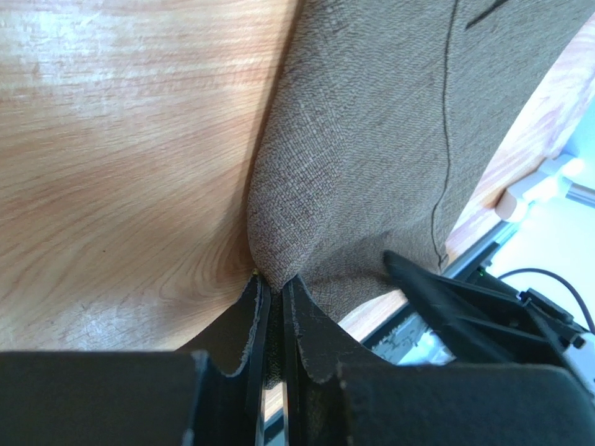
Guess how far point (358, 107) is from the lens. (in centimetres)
about 13.8 centimetres
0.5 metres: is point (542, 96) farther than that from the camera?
no
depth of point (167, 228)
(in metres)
about 0.109 metres
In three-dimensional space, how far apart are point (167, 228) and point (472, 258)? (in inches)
about 19.8 inches
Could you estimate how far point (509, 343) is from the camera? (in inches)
about 7.5 inches
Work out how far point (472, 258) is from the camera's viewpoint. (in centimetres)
about 53.4 centimetres
